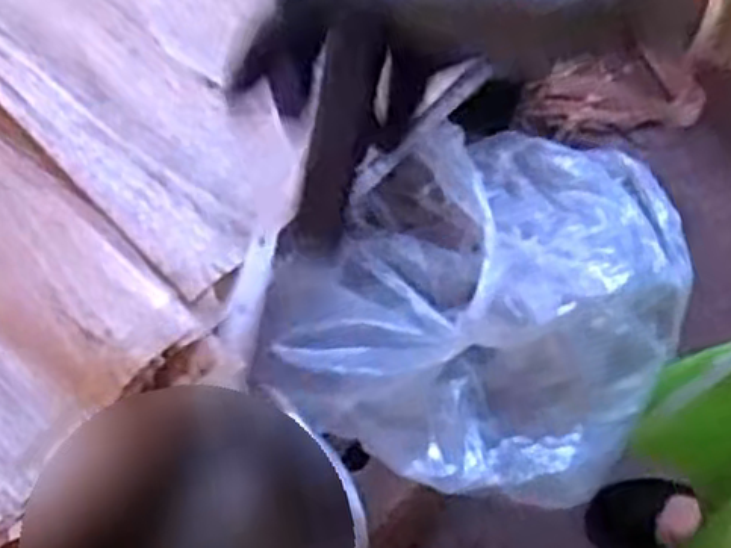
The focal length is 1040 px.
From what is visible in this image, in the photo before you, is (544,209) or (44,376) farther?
(544,209)

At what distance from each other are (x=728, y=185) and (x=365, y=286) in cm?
90.4

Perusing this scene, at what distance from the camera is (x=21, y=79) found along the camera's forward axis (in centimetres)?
54.6

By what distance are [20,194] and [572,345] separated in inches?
13.16

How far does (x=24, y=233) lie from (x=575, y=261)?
1.071 feet

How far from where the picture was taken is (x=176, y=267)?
1.700 ft

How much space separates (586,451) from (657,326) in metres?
0.098

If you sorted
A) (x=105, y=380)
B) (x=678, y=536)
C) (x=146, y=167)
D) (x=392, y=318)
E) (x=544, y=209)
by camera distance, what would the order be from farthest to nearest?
(x=678, y=536)
(x=544, y=209)
(x=392, y=318)
(x=146, y=167)
(x=105, y=380)

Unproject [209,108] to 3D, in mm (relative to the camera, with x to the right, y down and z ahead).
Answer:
(-82, -87, 549)

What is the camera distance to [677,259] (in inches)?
26.60

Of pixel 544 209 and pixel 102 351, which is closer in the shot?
pixel 102 351

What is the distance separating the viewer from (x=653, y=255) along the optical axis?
66.3 cm

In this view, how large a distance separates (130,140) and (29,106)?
55mm

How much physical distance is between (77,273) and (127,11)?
16.3 centimetres

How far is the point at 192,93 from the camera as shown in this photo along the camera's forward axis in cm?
55.3

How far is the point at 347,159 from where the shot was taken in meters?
0.411

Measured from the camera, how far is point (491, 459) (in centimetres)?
62.3

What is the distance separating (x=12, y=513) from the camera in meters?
0.469

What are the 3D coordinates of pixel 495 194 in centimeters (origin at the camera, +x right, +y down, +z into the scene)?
(8.3, -5.1, 66.8)

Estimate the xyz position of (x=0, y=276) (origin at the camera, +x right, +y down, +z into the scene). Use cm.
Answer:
(-17.7, 0.1, 50.8)

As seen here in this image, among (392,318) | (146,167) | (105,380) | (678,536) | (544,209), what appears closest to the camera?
(105,380)

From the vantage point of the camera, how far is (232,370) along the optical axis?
52.1 centimetres
